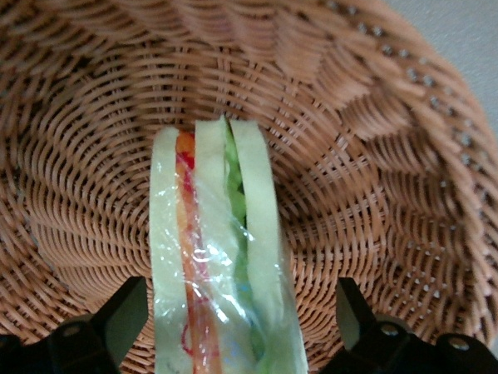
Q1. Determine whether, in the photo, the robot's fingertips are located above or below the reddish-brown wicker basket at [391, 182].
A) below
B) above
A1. A) below

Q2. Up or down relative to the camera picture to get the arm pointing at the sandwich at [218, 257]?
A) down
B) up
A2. B) up

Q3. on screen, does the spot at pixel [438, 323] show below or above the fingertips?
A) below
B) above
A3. A) below

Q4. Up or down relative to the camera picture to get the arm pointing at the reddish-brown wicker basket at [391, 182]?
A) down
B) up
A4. B) up

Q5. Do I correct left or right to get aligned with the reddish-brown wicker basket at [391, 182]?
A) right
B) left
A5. A) right

